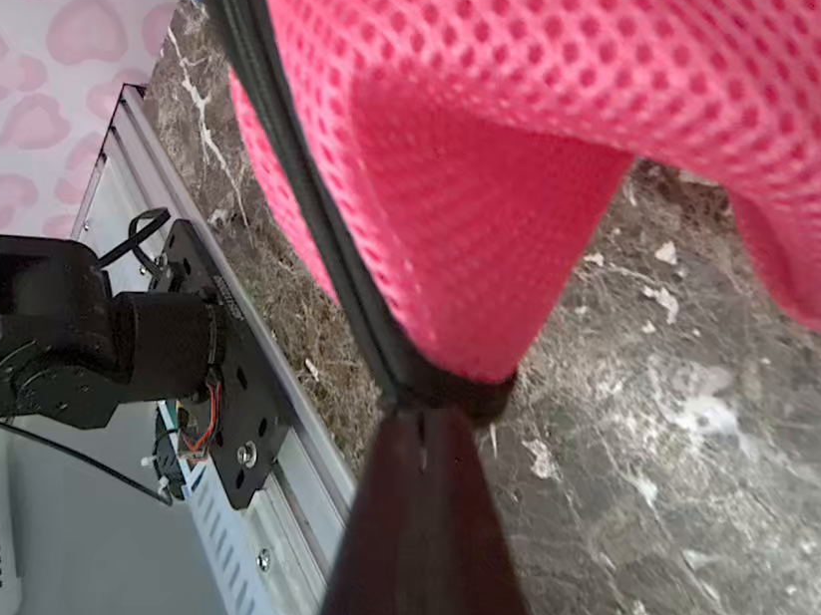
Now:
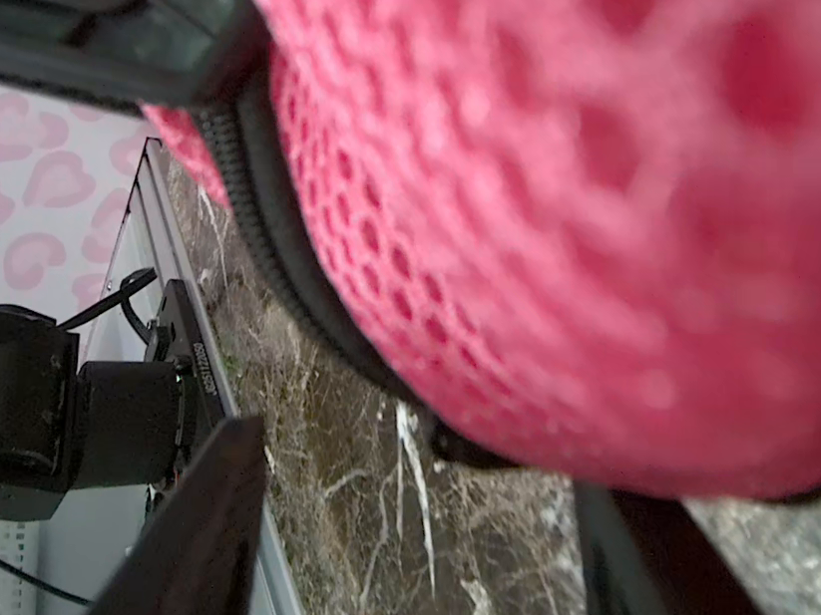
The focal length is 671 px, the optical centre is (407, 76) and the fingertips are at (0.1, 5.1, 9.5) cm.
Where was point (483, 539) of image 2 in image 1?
[542, 410]
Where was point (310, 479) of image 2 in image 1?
[360, 379]
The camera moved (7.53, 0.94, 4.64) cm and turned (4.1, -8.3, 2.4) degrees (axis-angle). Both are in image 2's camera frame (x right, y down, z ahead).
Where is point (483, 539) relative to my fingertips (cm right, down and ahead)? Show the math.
Match in image 1: (542, 410)
Lens distortion: small
With the camera's turn undone = (542, 410) rotated by (-4.1, 8.3, -2.4) degrees = (671, 480)
Parallax in x = 671 - 483 = 188 px
Pixels from centre = 671 - 407 = 264 px
Depth = (focal length * move right - pixels from centre * move ahead) / parallax = (671 * 7.53 - 264 * 4.64) / 188 = (5052.63 - 1224.96) / 188 = 3827.67 / 188 = 20.4 cm
Right of the camera ≈ 2.3 cm
Down from the camera ≈ 13.2 cm
Offset = (right, down, depth) - fingertips = (2.3, 13.2, 20.4) - (0.1, 5.1, 9.5) = (2.2, 8.1, 10.9) cm
Between the fingers? no
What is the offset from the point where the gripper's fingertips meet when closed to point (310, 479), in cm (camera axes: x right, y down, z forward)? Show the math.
Match in image 1: (360, 379)
Lens distortion: small
With the camera's turn undone = (360, 379) rotated by (-4.1, 8.3, -2.4) degrees = (472, 439)
Parallax in x = 472 - 310 = 162 px
Pixels from centre = 472 - 407 = 65 px
Depth = (focal length * move right - pixels from centre * move ahead) / parallax = (671 * 7.53 - 65 * 4.64) / 162 = (5052.63 - 301.6) / 162 = 4751.03 / 162 = 29.3 cm
Right of the camera ≈ -4.2 cm
Down from the camera ≈ 16.5 cm
Offset = (right, down, depth) - fingertips = (-4.2, 16.5, 29.3) - (0.1, 5.1, 9.5) = (-4.3, 11.4, 19.8) cm
Between the fingers? no
